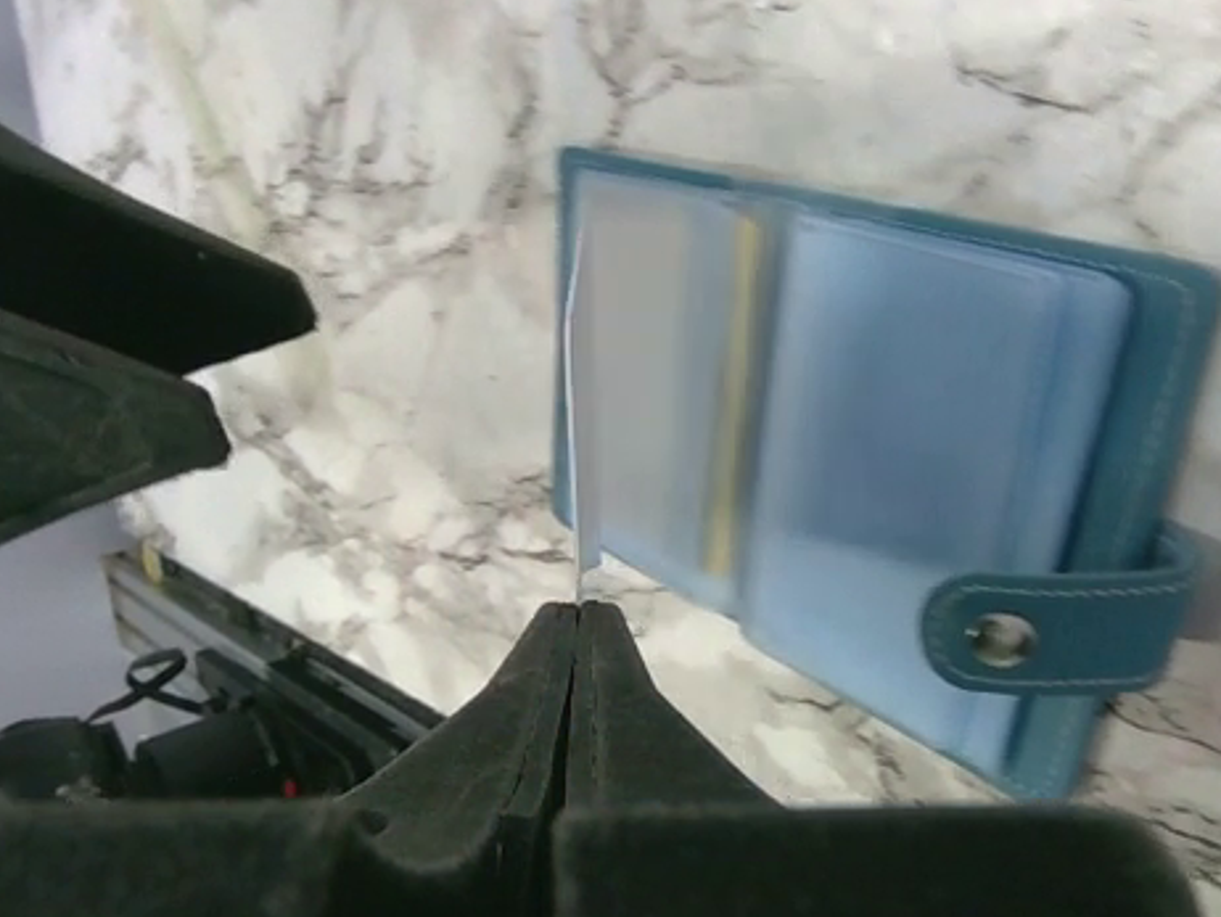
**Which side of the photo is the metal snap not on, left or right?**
Left.

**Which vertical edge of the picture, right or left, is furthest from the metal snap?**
Left.

